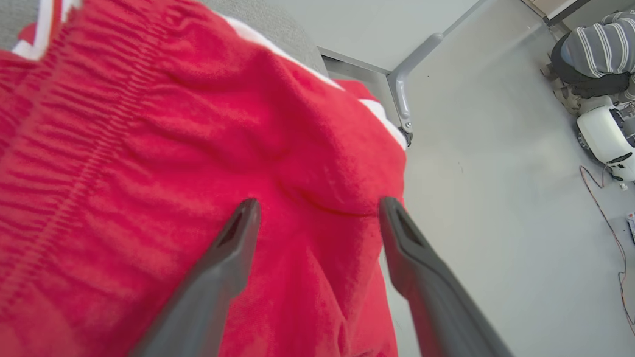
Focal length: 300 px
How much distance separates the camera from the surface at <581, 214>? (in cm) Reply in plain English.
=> The camera sees the surface at <581, 214> at a depth of 150.6 centimeters.
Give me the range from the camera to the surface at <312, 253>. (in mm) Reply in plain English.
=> From the viewpoint of this photo, the surface at <312, 253> is 120 millimeters away.
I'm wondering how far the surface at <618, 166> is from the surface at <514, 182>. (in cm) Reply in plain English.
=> The actual distance between the surface at <514, 182> and the surface at <618, 166> is close to 122.2 centimeters.
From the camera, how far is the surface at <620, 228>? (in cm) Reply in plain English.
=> The range from the camera to the surface at <620, 228> is 168.4 centimeters.
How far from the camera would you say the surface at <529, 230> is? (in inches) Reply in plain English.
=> The surface at <529, 230> is at a depth of 46.0 inches.
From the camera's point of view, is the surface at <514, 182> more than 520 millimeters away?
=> Yes.
